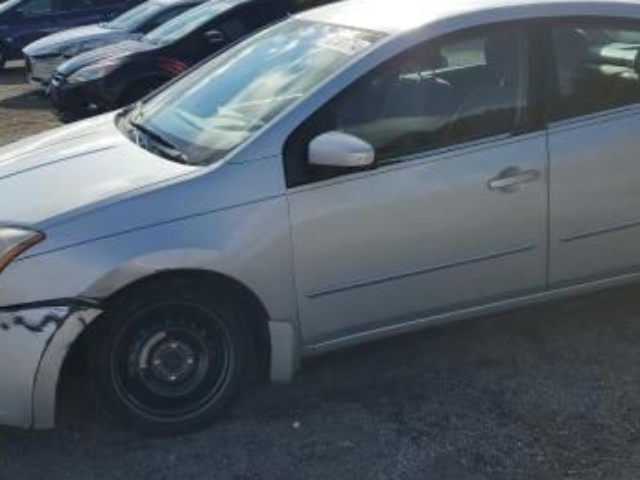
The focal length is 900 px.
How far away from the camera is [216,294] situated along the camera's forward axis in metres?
3.58

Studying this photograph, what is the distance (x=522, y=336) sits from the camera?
4.50 meters

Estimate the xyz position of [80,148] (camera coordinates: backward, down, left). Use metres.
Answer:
(-4.22, -0.43, 1.12)

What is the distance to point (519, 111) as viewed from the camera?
3.97 m

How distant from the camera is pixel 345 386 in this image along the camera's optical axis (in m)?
4.08

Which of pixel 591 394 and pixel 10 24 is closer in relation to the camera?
pixel 591 394

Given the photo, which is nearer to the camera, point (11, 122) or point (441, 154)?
point (441, 154)

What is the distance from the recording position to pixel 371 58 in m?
3.79

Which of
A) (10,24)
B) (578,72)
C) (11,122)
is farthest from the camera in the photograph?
(10,24)

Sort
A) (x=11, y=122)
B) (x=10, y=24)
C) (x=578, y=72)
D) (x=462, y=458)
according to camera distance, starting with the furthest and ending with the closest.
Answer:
1. (x=10, y=24)
2. (x=11, y=122)
3. (x=578, y=72)
4. (x=462, y=458)

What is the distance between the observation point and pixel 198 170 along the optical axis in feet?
11.8

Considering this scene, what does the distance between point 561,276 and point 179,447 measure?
1866 mm

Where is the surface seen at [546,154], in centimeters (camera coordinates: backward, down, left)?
(-395, -38, -100)

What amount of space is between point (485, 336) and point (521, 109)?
119 centimetres

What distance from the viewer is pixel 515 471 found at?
3372mm

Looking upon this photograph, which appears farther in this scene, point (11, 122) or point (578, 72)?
point (11, 122)

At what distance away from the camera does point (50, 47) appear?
13.6 metres

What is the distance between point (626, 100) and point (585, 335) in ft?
3.83

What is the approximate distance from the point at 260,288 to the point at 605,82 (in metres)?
1.91

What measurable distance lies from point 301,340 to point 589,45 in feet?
6.28

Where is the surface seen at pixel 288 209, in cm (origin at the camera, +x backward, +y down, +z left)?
(-357, -12, 12)

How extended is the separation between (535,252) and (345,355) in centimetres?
104

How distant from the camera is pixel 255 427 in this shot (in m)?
3.78
